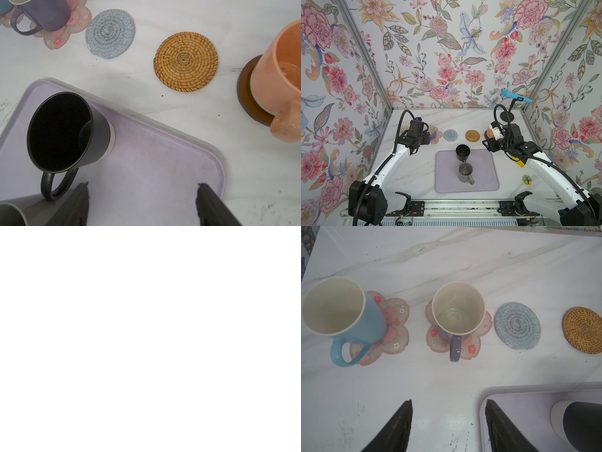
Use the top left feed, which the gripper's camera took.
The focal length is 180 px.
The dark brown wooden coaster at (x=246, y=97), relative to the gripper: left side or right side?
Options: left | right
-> right
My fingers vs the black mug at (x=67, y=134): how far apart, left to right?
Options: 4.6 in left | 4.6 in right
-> 4.6 in left
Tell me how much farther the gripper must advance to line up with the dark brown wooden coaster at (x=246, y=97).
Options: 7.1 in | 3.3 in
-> 7.1 in
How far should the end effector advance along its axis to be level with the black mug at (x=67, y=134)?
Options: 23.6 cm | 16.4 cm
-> 16.4 cm
